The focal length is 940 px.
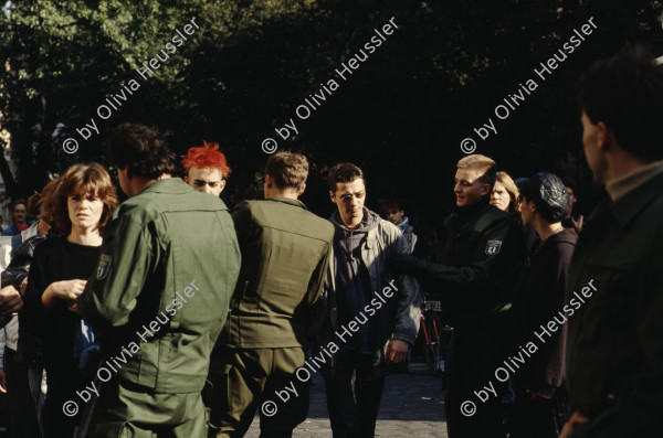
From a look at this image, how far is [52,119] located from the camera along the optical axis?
31.5 m

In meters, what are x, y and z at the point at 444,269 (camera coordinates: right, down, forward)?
(0.62, 0.28, 5.14)

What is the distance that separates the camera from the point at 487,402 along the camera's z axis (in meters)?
5.07

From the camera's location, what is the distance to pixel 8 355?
5637mm

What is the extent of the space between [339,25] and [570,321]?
21.3 metres

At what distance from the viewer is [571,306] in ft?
8.35

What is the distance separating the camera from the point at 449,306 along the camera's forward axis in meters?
5.23

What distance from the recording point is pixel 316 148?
2497 cm

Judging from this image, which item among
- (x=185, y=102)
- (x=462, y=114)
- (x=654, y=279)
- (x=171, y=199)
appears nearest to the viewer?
(x=654, y=279)

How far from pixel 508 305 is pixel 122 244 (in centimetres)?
243

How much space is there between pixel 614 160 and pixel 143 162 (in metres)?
2.17

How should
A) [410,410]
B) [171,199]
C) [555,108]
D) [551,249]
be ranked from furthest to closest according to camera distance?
[555,108] > [410,410] > [551,249] > [171,199]

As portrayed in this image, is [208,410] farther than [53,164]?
No

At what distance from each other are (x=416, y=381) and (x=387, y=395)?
4.90ft

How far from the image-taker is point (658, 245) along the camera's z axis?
218 cm

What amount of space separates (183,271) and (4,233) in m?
11.2

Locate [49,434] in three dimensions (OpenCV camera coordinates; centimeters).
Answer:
(-137, 104, 453)

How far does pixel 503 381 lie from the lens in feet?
16.4

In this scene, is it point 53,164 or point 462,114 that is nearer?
point 462,114

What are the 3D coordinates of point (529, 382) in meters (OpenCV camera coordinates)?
(1.00, 0.82, 4.70)

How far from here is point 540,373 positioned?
4.63 metres

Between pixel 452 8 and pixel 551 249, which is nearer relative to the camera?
pixel 551 249

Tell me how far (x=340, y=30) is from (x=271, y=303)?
19.0 metres
